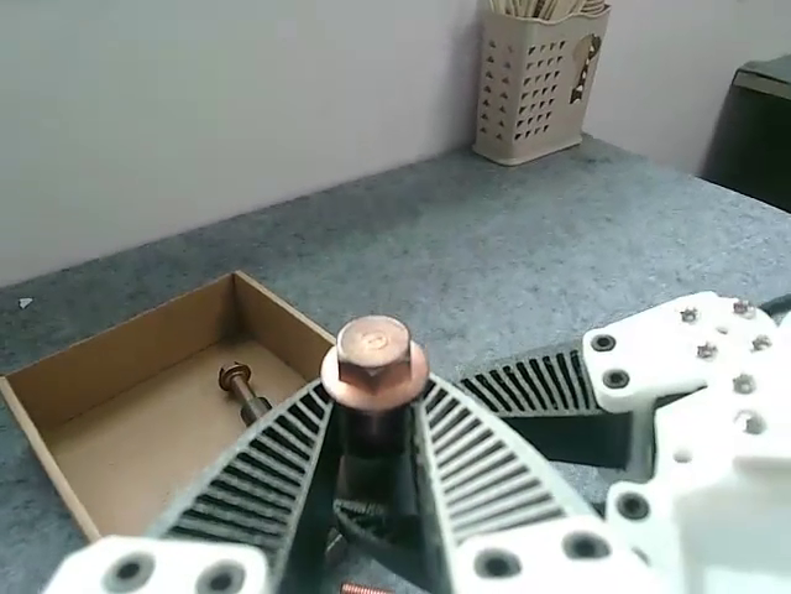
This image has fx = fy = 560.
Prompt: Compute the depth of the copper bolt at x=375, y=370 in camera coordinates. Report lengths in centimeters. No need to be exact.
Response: 11 cm.

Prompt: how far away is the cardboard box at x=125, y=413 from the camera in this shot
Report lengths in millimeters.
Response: 342 mm.

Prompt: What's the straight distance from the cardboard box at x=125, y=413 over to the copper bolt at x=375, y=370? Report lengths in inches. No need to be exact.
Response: 11 in.

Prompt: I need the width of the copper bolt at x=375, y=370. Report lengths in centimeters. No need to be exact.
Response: 2 cm.

